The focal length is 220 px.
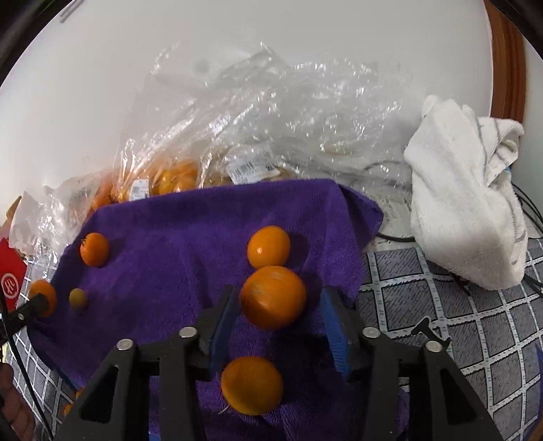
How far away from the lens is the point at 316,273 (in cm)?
14.6

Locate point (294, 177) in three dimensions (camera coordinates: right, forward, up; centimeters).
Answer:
(2.3, 21.6, 4.3)

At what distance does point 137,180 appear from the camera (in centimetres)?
29.3

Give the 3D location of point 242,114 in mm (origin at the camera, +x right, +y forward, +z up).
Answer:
(-39, 261, 138)

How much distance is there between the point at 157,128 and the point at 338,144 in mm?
269

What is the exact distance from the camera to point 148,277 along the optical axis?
0.597 ft

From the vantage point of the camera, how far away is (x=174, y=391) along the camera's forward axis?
44 mm

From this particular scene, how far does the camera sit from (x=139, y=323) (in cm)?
14.6

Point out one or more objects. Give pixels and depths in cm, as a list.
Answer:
- small orange (273, 297): 11.3 cm

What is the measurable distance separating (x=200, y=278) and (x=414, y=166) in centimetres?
22.3

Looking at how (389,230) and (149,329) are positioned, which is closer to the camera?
(149,329)

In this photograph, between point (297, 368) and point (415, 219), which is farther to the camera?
point (415, 219)

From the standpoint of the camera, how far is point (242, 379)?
0.277 ft

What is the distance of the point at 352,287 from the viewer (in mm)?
111

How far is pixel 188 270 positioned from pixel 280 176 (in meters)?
0.129

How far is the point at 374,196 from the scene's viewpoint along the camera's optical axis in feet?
0.705

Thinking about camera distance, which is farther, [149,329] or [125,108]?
[125,108]

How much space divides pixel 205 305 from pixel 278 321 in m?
0.068
